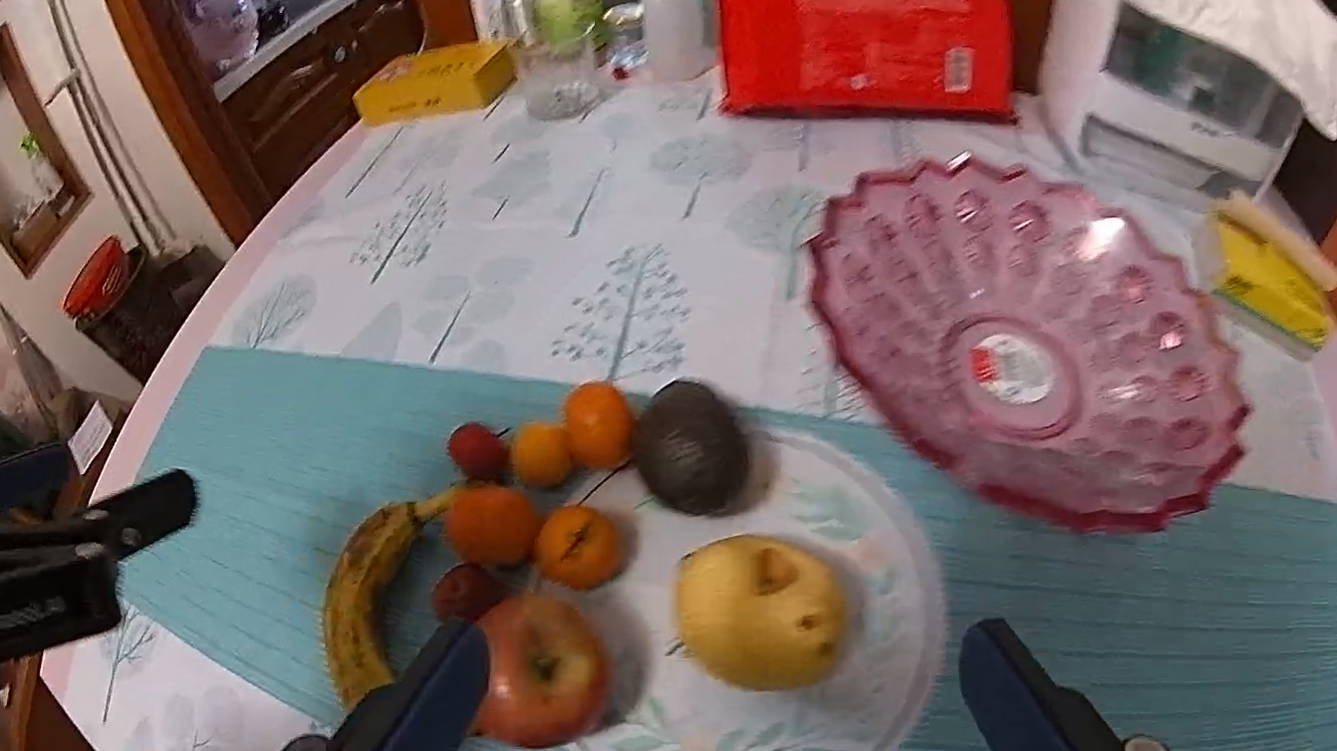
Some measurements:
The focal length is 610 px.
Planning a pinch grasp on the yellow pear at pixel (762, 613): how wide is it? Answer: Roughly 69 mm
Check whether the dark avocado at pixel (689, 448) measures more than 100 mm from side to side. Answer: No
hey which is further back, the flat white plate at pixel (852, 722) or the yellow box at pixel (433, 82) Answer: The yellow box
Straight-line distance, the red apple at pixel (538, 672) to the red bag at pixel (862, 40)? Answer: Roughly 533 mm
